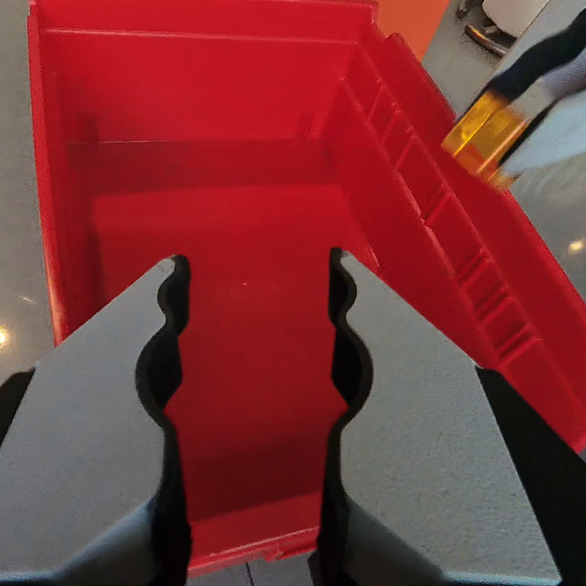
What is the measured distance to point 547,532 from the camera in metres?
0.069

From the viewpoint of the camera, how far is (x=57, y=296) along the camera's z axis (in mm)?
182

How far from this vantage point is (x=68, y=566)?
62 mm

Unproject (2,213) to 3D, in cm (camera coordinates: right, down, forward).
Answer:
(-17.6, -4.7, 31.8)

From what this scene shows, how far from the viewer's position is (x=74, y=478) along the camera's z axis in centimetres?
7.3

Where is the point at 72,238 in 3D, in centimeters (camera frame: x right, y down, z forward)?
(-10.7, -2.6, 25.5)

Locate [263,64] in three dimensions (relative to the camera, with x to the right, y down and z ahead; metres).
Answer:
(-0.022, -0.151, 0.366)

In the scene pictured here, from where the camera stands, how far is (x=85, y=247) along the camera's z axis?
1.022ft

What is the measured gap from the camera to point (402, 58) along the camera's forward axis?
1.105 ft

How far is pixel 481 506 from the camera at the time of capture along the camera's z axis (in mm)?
72

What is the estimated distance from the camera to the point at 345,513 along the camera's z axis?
0.071 metres

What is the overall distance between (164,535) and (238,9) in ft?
1.087

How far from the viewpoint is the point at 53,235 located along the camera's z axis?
197 mm
